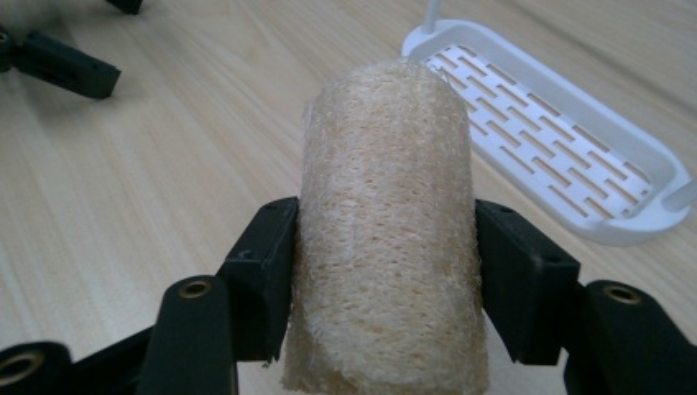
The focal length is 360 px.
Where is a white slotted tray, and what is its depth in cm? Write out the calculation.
Location: (589, 165)
Opposite edges: (404, 44), (675, 225)
Span in the image = sqrt((675 - 404)^2 + (225 - 44)^2) = 326 px
True span: about 16.1 cm
Depth = focal length * true span / span in the image = 360 * 16.1 / 326 = 17.8 cm
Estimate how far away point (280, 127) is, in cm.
20.1
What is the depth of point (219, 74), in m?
0.222
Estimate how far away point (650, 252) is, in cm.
16.6
